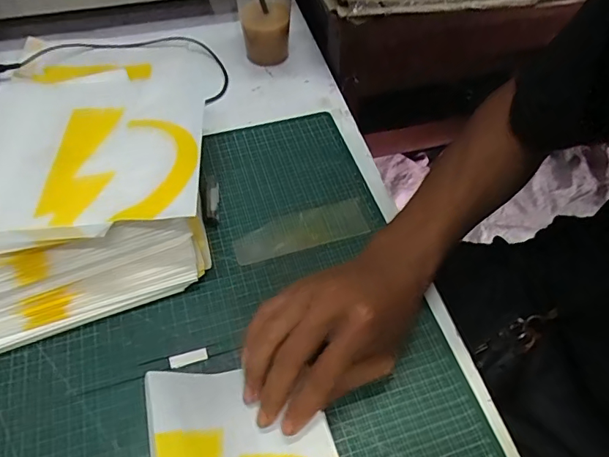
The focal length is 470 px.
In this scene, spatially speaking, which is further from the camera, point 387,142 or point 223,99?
point 387,142

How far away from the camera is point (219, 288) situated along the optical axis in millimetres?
392

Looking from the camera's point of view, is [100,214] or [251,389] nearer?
[251,389]

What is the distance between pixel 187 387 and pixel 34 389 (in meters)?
0.13

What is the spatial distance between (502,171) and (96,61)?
1.659 ft

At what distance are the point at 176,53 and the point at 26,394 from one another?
1.417 feet

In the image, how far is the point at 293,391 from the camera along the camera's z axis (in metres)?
0.29

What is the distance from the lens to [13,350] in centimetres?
36.4

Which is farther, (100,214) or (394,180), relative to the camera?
(394,180)

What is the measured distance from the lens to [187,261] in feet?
1.25

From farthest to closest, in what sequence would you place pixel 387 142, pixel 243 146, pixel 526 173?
pixel 387 142, pixel 243 146, pixel 526 173

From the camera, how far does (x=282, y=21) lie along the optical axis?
54.8cm

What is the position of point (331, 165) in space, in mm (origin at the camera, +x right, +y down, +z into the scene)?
(28, -64, 477)

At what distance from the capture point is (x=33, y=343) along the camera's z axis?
14.46 inches

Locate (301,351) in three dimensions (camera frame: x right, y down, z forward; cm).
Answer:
(-0.2, 7.7, 29.5)

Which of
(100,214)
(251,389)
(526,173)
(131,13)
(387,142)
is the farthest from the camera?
(387,142)

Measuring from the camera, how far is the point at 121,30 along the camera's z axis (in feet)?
2.08

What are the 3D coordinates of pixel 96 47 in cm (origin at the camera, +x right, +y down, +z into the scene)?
(-26.5, -23.1, 60.6)

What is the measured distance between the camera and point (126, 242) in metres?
0.37

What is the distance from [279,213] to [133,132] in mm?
143

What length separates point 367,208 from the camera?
44.4cm

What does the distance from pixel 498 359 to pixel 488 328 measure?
3.1cm
